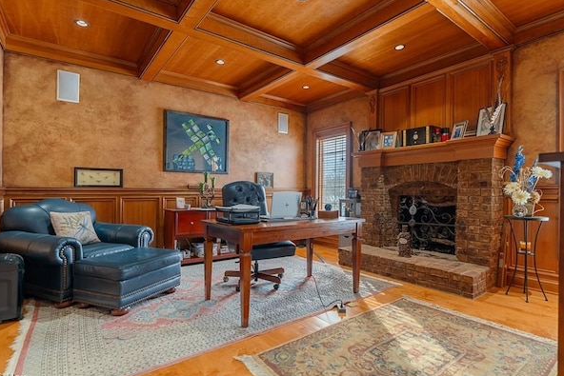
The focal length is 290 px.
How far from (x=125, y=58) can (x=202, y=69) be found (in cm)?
103

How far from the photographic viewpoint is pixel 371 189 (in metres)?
4.45

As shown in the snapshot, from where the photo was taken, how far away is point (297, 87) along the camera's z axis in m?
5.08

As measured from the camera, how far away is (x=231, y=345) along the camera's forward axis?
80.6 inches

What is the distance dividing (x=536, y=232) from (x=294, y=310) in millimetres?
2677

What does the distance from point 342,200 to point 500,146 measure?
2290 mm

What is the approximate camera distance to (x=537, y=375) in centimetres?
175

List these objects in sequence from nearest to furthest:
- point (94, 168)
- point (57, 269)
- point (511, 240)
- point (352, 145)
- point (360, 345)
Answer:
point (360, 345) → point (57, 269) → point (511, 240) → point (94, 168) → point (352, 145)

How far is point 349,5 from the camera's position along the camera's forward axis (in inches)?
112

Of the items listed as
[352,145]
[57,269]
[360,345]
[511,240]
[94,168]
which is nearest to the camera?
[360,345]

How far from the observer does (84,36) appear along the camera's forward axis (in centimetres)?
346

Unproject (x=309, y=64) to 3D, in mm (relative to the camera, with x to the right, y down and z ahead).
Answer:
(342, -1564, 3714)

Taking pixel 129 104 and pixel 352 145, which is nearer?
pixel 129 104

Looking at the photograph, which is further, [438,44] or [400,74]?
[400,74]

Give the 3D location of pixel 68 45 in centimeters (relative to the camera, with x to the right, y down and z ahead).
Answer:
(-267, -178, 366)

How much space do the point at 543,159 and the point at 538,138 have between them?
2950mm

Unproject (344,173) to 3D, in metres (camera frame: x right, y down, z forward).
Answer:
(1.15, -0.26, 5.43)

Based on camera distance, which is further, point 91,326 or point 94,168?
point 94,168

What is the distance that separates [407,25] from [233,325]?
11.1 ft

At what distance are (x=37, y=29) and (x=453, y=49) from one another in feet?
16.1

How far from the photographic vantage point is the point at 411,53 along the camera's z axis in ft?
12.5

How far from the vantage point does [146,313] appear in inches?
99.6

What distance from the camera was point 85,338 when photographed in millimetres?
2094
